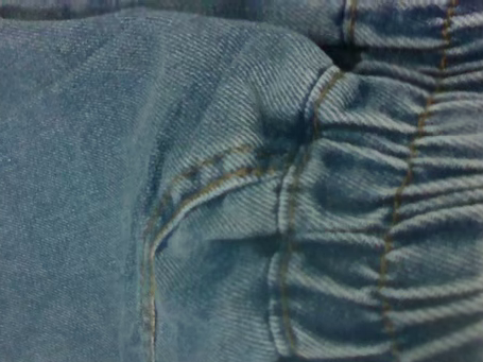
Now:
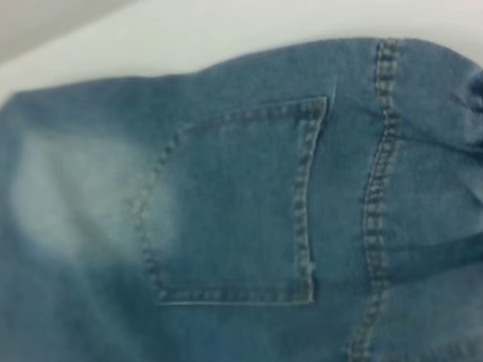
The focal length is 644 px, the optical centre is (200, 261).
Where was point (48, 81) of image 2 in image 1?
out of view
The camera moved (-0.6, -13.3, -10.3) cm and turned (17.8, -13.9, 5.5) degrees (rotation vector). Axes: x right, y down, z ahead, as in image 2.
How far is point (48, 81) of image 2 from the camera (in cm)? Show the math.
Same point in image 1: out of view, so can't triangulate
Depth ≈ 55.7 cm
